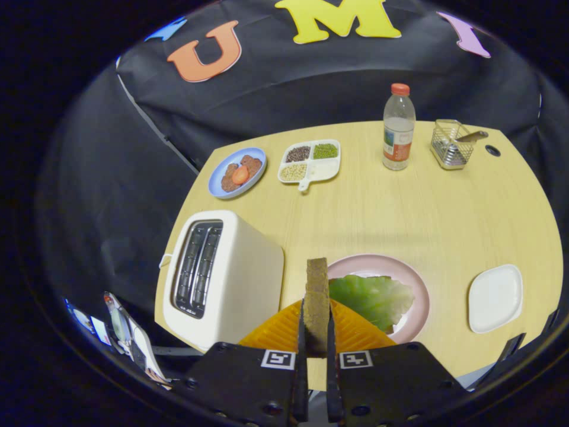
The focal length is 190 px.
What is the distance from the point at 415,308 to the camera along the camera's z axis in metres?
0.209

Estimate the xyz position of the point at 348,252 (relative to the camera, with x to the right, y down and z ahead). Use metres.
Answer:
(0.114, 0.082, 0.324)

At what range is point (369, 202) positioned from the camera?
364mm

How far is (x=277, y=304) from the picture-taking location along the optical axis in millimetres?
292

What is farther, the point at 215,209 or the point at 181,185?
the point at 181,185

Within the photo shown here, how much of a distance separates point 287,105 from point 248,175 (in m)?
0.365

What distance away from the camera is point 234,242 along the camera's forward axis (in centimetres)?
23.2

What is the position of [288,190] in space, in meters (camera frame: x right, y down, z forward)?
(0.008, -0.063, 0.463)

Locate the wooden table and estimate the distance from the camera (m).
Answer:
[413,207], 0.316 m

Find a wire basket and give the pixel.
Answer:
(450, 145)

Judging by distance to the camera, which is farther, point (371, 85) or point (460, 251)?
point (371, 85)

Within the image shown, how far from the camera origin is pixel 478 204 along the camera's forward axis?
0.244 meters

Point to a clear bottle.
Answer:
(399,127)

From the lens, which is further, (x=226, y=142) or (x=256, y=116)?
(x=226, y=142)

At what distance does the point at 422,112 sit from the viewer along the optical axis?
19.21 inches

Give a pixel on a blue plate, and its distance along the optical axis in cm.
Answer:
(237, 172), 53.8 cm

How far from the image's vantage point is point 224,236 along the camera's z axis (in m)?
0.235

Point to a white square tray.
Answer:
[495, 298]

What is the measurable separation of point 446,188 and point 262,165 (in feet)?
1.517

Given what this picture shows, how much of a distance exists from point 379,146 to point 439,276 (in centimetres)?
39.9

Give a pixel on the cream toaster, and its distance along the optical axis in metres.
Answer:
(223,279), 0.205 metres

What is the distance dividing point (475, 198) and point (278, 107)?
71.5cm

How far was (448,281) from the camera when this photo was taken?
0.209m
